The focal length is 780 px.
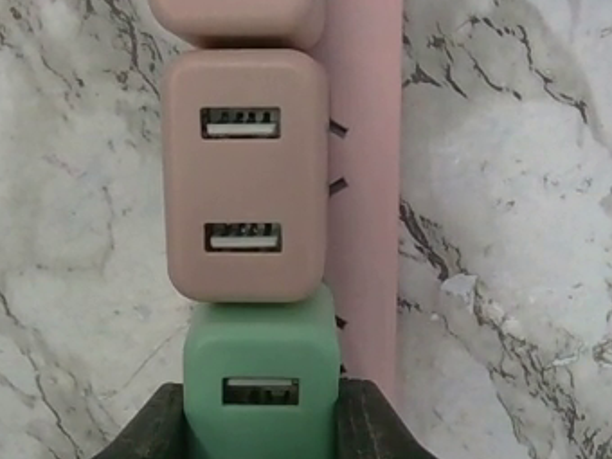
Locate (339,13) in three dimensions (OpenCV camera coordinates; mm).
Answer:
(7, -43, 162)

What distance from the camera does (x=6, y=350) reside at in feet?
0.68

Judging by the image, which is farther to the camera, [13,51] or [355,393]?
[13,51]

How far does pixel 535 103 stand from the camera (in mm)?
191

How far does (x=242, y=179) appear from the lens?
0.12 m

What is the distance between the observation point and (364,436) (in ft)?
0.35

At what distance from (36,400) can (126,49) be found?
0.10 metres

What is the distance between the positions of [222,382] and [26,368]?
103 millimetres

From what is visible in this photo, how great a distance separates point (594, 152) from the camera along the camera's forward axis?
192 millimetres

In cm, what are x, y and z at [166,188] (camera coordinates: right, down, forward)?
(-2.2, -0.6, 12.4)

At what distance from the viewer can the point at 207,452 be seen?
12.7 centimetres

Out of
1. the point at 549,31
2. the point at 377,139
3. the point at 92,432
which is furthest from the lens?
the point at 92,432

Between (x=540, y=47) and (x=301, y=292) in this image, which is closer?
(x=301, y=292)

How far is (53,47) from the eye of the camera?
0.19 m

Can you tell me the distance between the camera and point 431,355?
20.2cm

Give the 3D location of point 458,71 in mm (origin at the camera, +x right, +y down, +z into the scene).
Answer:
(36, -38, 191)

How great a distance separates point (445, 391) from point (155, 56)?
0.369 feet

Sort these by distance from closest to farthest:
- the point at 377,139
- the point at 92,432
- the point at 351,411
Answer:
the point at 351,411 < the point at 377,139 < the point at 92,432

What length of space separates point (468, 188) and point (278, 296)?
0.09 meters

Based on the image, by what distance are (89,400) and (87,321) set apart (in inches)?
0.88

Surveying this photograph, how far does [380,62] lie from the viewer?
0.16 m

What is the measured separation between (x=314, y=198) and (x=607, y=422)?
0.13 m

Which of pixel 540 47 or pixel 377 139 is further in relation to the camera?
pixel 540 47
